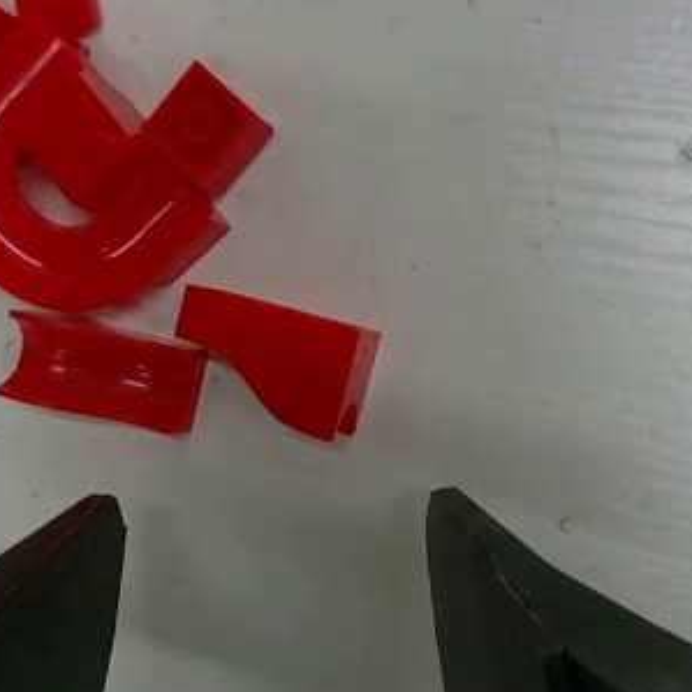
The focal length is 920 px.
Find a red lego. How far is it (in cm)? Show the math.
Pixel: (304, 362)
Endpoints: (181, 339), (367, 390)
Apparent size = √((367 − 181)² + (390 − 339)²) = 193 px
Physical size ≈ 3.3 cm
Depth = focal length × physical size ÷ apparent size = 920 × 3.3 ÷ 193 = 15.7 cm
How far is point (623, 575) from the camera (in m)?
0.151
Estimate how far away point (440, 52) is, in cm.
15.7
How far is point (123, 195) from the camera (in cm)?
16.2
